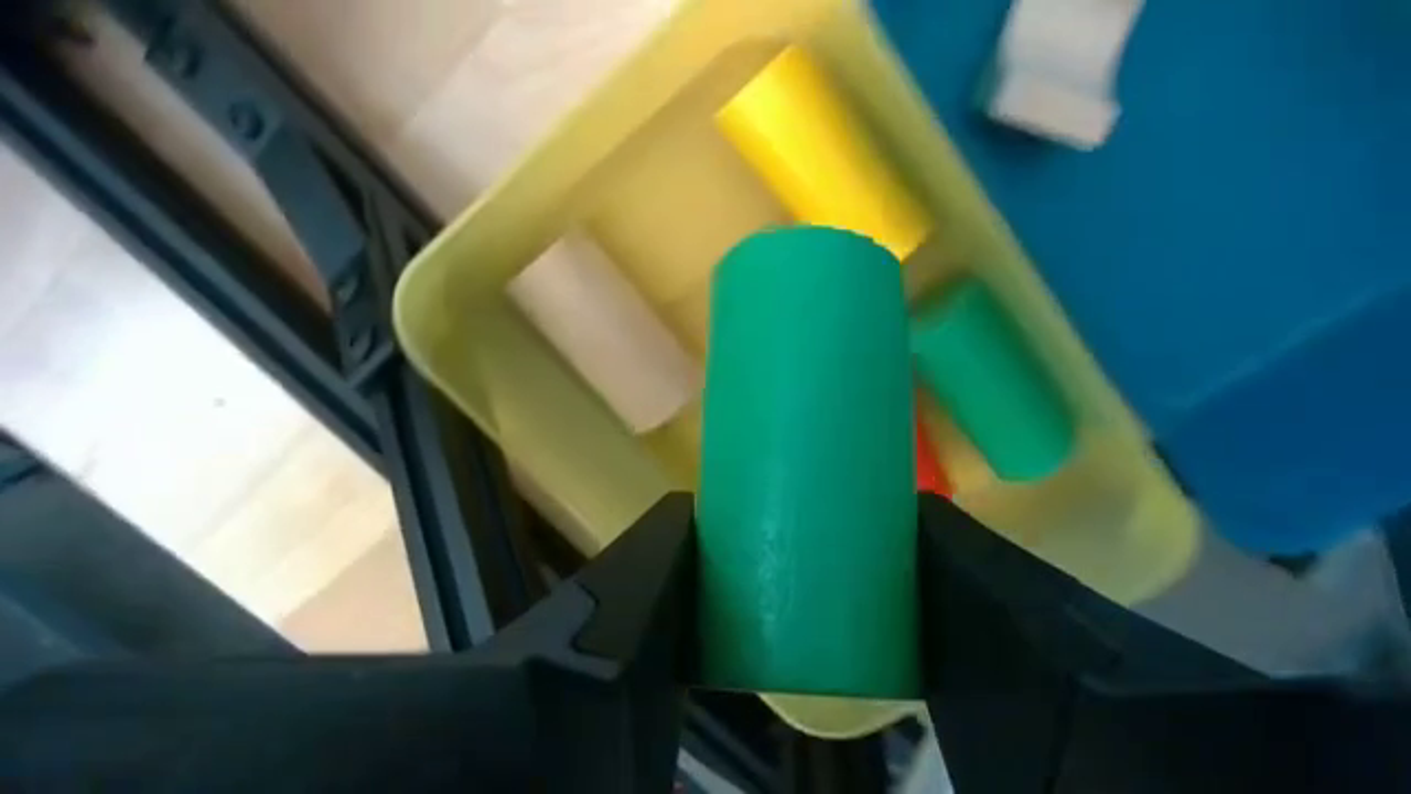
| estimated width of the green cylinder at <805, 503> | 27 mm |
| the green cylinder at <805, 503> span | 59 mm |
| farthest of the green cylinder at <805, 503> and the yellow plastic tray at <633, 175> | the yellow plastic tray |
